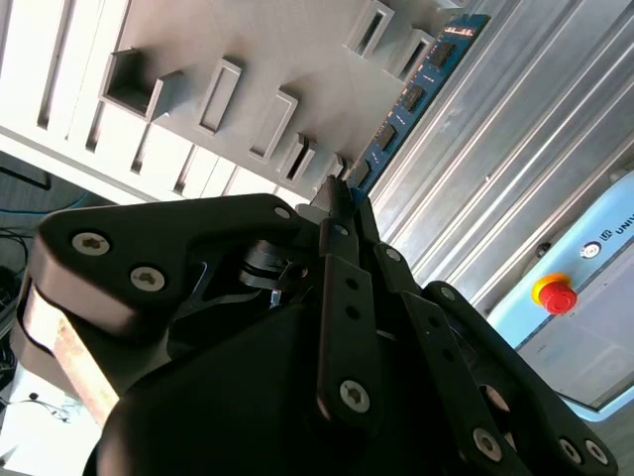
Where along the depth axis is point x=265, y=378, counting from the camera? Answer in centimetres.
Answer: around 7.1 cm
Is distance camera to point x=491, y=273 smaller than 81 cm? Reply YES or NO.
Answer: YES
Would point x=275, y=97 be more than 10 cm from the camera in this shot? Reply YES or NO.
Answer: YES
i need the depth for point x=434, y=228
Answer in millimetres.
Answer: around 373 mm
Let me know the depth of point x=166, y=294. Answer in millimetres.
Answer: around 74 mm
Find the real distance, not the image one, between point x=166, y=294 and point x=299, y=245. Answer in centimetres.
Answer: around 4.8 cm
